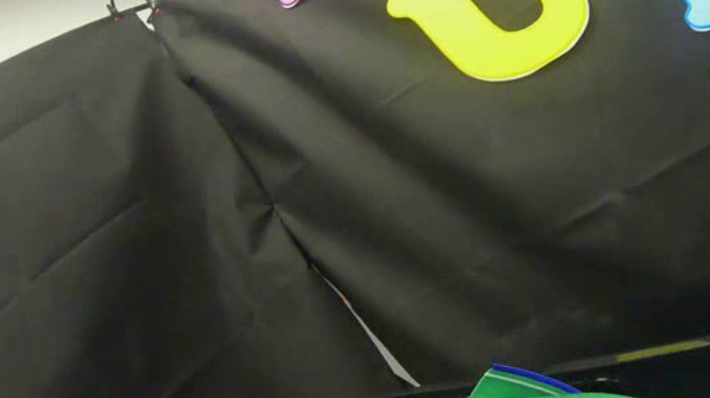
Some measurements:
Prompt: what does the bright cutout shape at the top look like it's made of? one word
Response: foam

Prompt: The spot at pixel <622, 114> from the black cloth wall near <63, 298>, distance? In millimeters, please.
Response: about 1020 mm

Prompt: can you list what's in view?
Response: black sheet, yellow curved shape, bits of pink and blue shapes, clips, green item with blue edge

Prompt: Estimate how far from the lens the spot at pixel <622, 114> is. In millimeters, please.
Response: about 622 mm

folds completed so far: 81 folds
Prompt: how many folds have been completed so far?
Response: 81 folds

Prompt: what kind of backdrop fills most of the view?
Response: it's a wrinkled black sheet hung up like a curtain, with a narrow gap in it.

